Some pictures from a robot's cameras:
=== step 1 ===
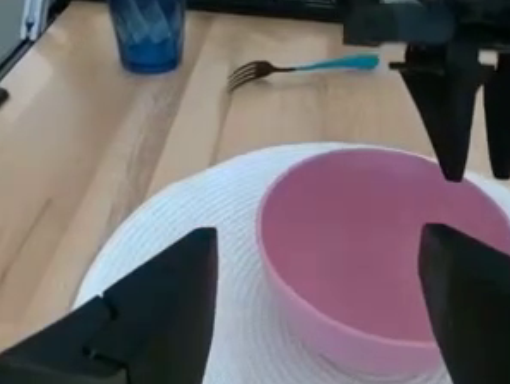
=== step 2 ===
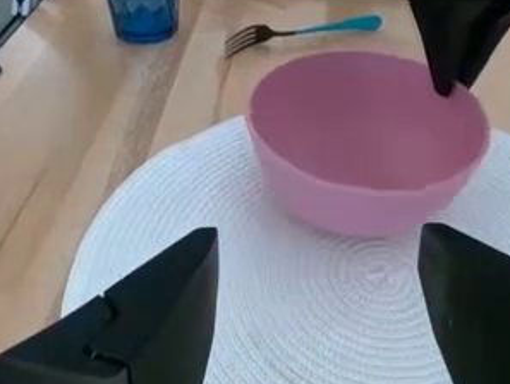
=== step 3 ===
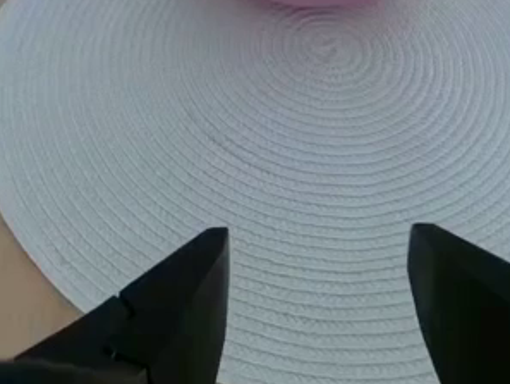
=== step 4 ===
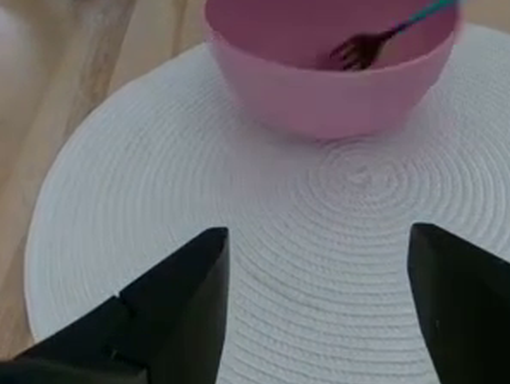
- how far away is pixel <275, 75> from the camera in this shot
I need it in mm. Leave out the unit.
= 268
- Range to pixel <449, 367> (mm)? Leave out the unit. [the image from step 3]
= 89
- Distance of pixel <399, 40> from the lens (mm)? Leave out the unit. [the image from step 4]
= 345
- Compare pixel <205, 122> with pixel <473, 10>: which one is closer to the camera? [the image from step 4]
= pixel <205, 122>
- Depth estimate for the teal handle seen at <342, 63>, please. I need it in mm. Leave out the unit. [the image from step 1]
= 589
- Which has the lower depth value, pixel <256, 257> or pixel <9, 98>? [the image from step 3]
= pixel <256, 257>
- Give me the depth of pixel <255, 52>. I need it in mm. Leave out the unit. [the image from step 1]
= 610
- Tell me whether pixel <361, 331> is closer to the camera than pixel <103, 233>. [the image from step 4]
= yes
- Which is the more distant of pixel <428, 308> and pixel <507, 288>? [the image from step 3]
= pixel <428, 308>
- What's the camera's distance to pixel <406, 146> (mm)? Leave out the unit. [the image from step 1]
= 492
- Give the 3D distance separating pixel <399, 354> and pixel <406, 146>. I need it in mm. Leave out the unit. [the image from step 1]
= 262
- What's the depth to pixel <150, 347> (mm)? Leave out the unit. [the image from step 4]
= 62
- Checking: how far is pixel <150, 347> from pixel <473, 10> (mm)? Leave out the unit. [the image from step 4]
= 444
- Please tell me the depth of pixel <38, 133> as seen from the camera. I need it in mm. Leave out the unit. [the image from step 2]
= 443
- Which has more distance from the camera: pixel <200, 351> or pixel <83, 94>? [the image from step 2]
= pixel <83, 94>
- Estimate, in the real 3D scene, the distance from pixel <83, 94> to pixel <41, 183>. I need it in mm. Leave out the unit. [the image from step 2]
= 114
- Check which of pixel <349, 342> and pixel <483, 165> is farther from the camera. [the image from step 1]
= pixel <483, 165>
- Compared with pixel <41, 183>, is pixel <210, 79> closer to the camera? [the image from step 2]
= no
